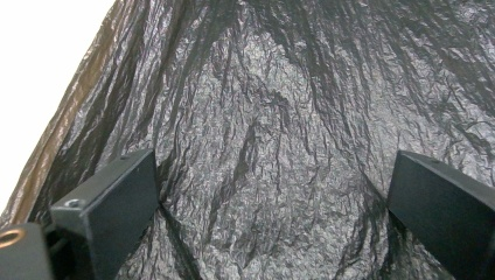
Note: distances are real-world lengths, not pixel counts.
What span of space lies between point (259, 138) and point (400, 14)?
12.5cm

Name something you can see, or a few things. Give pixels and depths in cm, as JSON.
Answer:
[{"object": "black bag", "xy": [280, 117], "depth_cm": 12.6}]

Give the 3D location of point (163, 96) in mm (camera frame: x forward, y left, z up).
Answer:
(117, 39, 20)

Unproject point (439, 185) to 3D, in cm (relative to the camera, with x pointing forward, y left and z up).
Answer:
(6.8, -5.2, -1.2)

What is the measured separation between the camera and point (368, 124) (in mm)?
126

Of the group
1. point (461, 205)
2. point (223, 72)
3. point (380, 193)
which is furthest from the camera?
point (223, 72)

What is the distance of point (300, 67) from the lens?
14.5 centimetres

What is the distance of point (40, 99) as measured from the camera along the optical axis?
13.8 centimetres

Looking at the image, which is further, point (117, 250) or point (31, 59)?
point (31, 59)

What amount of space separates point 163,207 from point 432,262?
0.300ft

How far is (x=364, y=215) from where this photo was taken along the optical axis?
3.48 inches

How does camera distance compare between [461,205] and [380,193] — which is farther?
[380,193]

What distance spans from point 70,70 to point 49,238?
0.408 ft

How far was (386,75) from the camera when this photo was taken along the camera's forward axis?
14.0 centimetres

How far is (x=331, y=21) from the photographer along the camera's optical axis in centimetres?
15.7

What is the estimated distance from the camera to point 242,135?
4.76 inches

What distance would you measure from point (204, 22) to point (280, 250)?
0.139 m

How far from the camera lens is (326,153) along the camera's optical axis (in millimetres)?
116
